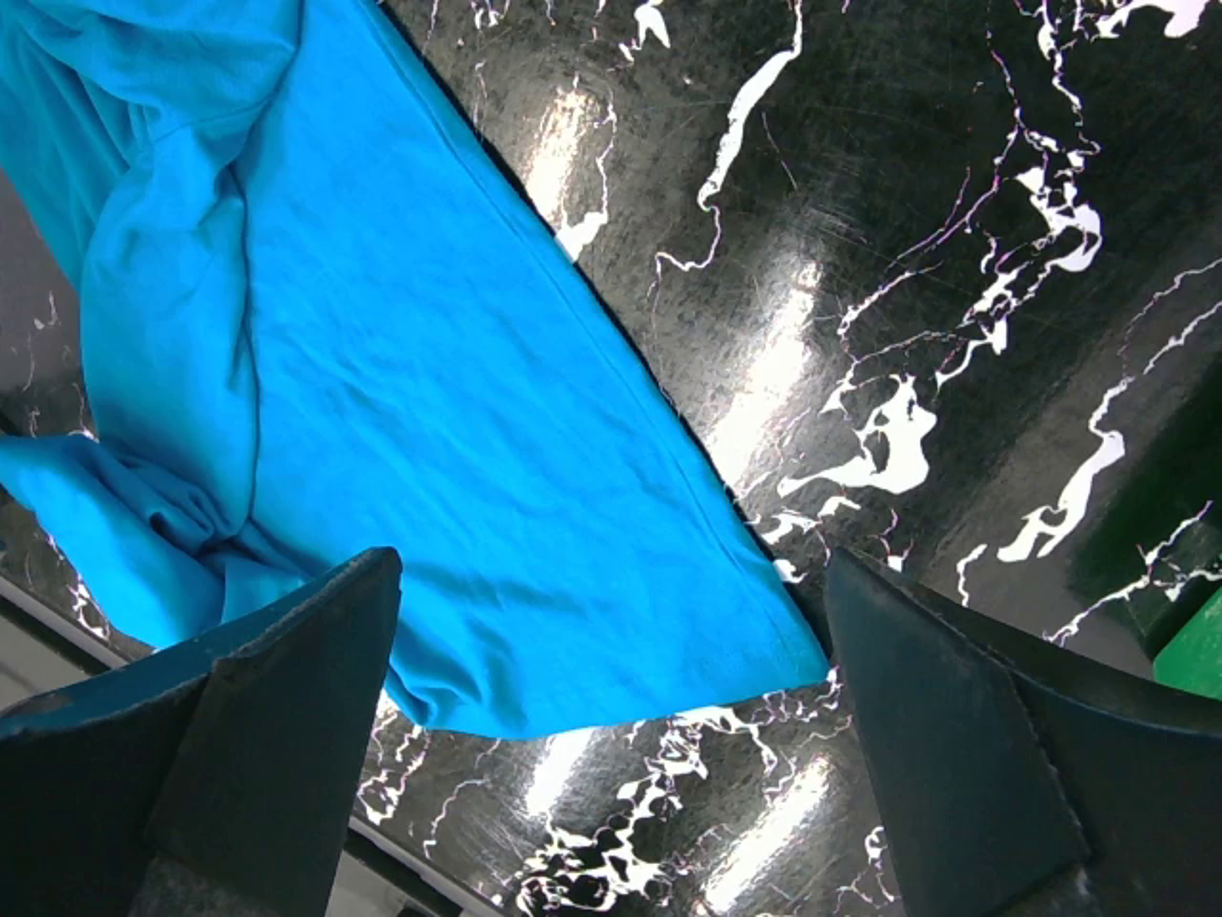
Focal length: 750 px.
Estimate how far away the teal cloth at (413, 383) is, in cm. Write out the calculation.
True size ≈ 28.1 cm
Edge pixels: (413, 54), (413, 719)
Apparent size = 719 - 54 = 665 px
Depth = focal length · true size / apparent size = 750 · 28.1 / 665 = 31.7 cm
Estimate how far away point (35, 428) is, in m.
0.396
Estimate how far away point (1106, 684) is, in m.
0.080
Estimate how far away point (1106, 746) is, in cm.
6.5
